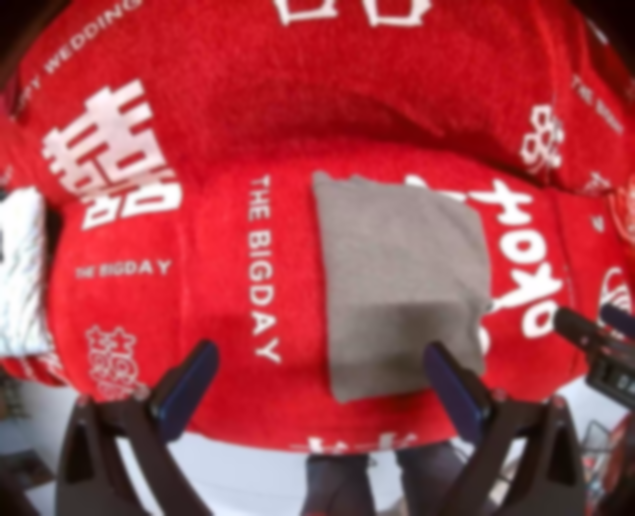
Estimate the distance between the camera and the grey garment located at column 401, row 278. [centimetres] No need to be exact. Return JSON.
{"result_cm": 27}

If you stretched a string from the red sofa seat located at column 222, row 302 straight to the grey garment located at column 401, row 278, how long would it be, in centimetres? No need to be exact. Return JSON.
{"result_cm": 24}

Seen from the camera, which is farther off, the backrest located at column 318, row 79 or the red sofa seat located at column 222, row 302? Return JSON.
{"result": "red sofa seat"}

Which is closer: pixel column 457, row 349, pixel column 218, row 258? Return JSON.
{"result": "pixel column 457, row 349"}

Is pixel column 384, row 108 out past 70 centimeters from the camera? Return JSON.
{"result": false}

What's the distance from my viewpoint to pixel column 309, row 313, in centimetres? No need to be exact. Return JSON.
{"result_cm": 31}

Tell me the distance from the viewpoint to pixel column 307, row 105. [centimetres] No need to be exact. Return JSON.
{"result_cm": 28}

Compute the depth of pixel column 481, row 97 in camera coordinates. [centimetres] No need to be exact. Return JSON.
{"result_cm": 23}

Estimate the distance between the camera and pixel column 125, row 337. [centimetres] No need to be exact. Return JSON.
{"result_cm": 32}

